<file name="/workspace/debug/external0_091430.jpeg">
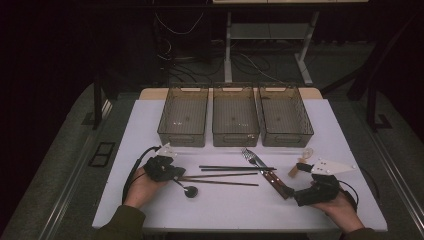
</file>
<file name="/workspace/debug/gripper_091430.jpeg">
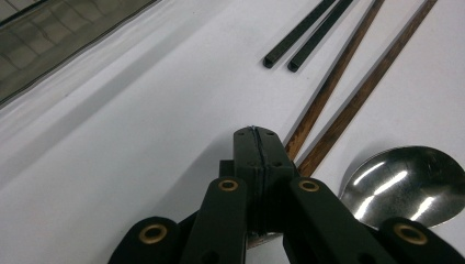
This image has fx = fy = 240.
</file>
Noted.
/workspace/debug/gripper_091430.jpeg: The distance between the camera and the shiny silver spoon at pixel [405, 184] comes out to 10.8 cm.
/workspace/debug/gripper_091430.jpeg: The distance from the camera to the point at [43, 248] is 9.3 cm.
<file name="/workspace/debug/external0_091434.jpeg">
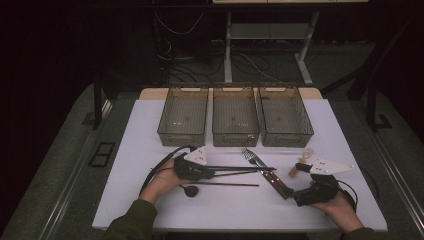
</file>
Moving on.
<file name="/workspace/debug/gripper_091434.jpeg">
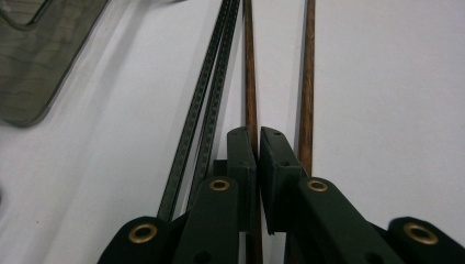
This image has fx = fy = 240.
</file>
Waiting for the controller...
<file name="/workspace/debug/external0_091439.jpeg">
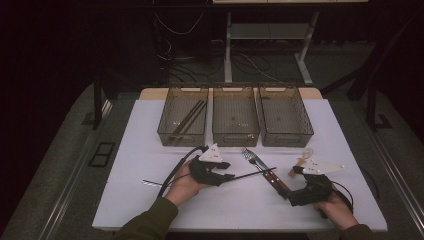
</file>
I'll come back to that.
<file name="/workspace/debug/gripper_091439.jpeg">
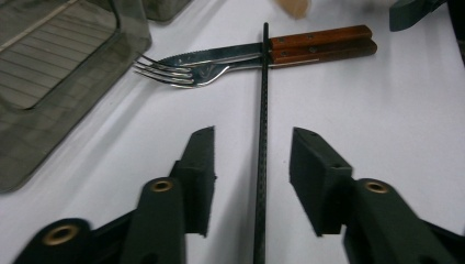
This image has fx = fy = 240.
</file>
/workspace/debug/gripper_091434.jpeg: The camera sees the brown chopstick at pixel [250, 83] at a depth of 13.4 cm.
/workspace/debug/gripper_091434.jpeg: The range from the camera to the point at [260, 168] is 9.1 cm.
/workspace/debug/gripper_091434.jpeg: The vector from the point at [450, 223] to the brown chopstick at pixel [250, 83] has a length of 11.2 cm.
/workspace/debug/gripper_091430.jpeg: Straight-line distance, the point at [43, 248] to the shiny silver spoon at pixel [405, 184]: 15.6 cm.
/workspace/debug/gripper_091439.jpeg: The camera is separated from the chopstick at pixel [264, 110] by 16.7 cm.
